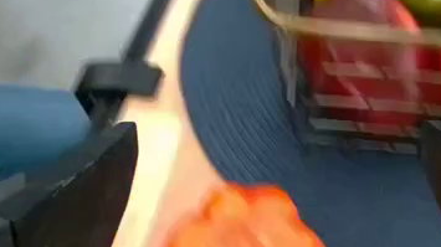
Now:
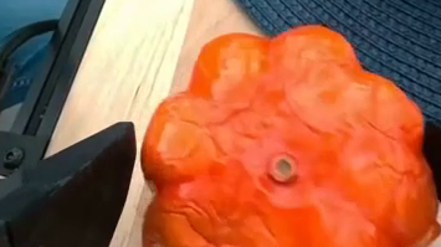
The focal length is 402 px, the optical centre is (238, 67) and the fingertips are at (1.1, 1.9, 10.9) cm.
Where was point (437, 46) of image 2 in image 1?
[342, 206]
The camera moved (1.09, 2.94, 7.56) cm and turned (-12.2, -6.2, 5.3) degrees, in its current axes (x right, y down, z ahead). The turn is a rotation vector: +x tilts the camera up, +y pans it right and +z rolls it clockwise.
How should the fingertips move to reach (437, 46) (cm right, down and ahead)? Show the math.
Match in image 1: (342, 206)
Lens distortion: small
Without the rotation = (342, 206) rotated by (12.2, 6.2, -5.3) degrees = (392, 107)
Parallax in y = 107 − 46 = 61 px
Pixels from centre = 107 − 67 = 40 px
Depth = (focal length × move down − pixels from centre × move ahead) ÷ parallax = (402 × 2.94 − 40 × 7.56) ÷ 61 = (1181.88 − 302.4) ÷ 61 = 879.48 ÷ 61 = 14.4 cm
Right of the camera = (x − centre x) × depth ÷ focal length = (437 − 238) × 14.4 ÷ 402 = 7.1 cm
Down from the camera = (y − centre y) × depth ÷ focal length = (46 − 67) × 14.4 ÷ 402 = -0.8 cm
Offset = (right, down, depth) − fingertips = (7.1, -0.8, 14.4) − (1.1, 1.9, 10.9) = (6.0, -2.7, 3.5) cm
Between the fingers? no
